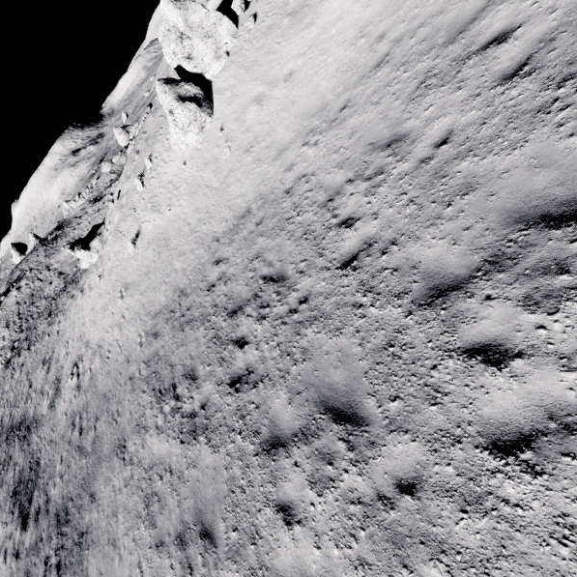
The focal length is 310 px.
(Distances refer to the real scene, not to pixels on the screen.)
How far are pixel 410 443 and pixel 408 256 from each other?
9.88ft

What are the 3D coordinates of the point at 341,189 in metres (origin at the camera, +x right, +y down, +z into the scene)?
(1.31, -2.44, 7.72)

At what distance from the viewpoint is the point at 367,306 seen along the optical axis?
5.79 meters

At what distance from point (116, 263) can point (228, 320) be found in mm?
12695

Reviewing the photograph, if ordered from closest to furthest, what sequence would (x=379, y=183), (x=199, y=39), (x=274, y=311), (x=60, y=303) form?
(x=379, y=183) → (x=274, y=311) → (x=199, y=39) → (x=60, y=303)

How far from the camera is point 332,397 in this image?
18.0 ft

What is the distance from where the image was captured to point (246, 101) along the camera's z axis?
13342 mm

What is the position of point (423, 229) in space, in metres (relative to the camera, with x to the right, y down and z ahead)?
(2.38, -1.03, 5.49)

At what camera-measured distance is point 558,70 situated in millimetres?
4746

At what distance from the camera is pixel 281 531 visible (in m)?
5.14

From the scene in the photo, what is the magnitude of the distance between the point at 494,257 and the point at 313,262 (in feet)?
12.7

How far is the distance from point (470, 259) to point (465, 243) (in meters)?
0.31

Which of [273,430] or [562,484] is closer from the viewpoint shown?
[562,484]

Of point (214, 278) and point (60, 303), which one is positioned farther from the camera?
point (60, 303)

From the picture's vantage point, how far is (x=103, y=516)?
9589 millimetres

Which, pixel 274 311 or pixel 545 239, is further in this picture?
pixel 274 311

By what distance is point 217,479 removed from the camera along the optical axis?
266 inches

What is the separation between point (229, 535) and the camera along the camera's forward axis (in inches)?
232

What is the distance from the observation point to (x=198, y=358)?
952cm

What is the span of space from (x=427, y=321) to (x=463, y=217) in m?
1.77

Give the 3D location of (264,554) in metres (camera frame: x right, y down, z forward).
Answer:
(-0.42, 4.55, 5.21)

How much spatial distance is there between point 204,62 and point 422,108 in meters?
13.0

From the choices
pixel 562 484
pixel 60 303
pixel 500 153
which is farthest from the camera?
pixel 60 303
